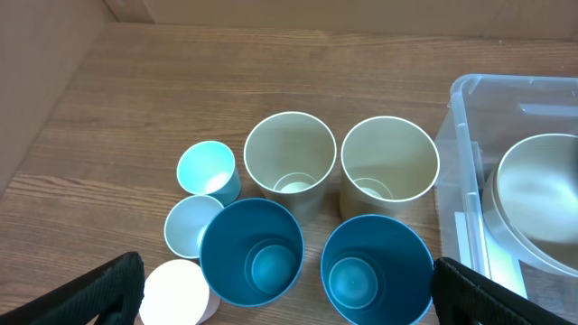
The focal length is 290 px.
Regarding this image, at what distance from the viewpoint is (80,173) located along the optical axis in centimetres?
48.8

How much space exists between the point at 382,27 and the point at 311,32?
0.138 m

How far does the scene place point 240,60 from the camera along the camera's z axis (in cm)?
57.0

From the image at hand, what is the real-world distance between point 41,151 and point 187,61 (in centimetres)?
30.5

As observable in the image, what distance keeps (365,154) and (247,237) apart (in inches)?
6.74

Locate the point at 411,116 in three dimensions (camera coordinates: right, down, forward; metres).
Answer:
(0.200, -0.079, 0.485)

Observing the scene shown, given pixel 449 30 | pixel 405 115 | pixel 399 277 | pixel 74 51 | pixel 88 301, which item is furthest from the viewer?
pixel 74 51

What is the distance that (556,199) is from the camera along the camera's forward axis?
378mm

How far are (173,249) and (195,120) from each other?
24.9 cm

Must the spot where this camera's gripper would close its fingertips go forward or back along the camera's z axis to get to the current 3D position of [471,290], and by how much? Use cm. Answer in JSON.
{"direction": "back", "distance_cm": 2.0}

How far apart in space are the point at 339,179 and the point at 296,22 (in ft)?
1.117

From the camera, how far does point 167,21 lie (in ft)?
2.076

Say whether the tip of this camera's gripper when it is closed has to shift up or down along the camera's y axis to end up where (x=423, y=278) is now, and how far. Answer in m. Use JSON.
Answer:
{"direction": "down", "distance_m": 0.062}

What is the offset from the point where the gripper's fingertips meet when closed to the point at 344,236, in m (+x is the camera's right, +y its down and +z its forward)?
(0.053, 0.038, 0.189)

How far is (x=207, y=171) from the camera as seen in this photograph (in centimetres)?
42.3

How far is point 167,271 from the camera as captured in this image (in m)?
0.322

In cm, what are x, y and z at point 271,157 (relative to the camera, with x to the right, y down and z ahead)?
(-2.3, -0.7, 36.0)

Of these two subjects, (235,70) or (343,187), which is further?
(235,70)

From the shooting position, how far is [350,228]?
269 millimetres

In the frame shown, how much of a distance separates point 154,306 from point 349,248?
215 millimetres

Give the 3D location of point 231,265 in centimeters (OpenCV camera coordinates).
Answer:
(-6.4, 11.0, 31.6)

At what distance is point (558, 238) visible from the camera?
1.192 feet

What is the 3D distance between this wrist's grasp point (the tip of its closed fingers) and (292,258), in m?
0.299

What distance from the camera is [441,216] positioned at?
1.342 feet

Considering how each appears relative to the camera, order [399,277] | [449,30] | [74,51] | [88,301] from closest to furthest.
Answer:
1. [88,301]
2. [399,277]
3. [449,30]
4. [74,51]

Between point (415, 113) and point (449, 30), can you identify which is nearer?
point (415, 113)
